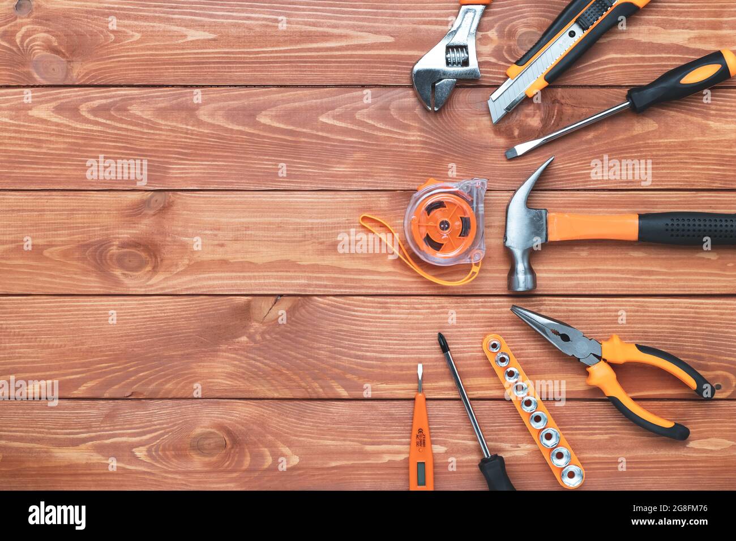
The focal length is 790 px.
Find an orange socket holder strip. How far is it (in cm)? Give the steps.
Location: (533, 412)
Opposite edges: (487, 335), (577, 487)
Apparent span = sqrt((577 - 487)^2 + (487 - 335)^2) = 177 px
True span: about 15.3 cm
Distance = focal length * true span / apparent span = 790 * 15.3 / 177 = 68.3 cm
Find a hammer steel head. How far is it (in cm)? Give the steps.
Location: (524, 232)
Opposite edges: (518, 290), (544, 162)
Apparent span = sqrt((544 - 518)^2 + (290 - 162)^2) = 131 px
True span: about 11.1 cm
Distance = focal length * true span / apparent span = 790 * 11.1 / 131 = 66.9 cm
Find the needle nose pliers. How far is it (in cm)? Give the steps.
Location: (618, 356)
Opposite edges: (512, 308), (708, 399)
Apparent span = sqrt((708 - 512)^2 + (399 - 308)^2) = 216 px
True span: about 18.3 cm
Distance = focal length * true span / apparent span = 790 * 18.3 / 216 = 66.9 cm
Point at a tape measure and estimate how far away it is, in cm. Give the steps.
Location: (442, 227)
Opposite edges: (397, 253), (485, 194)
Apparent span = sqrt((485 - 397)^2 + (253 - 194)^2) = 106 px
True span: about 9.2 cm
Distance = focal length * true span / apparent span = 790 * 9.2 / 106 = 68.6 cm
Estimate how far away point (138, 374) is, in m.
0.695
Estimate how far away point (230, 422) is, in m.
0.691
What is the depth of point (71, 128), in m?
0.699
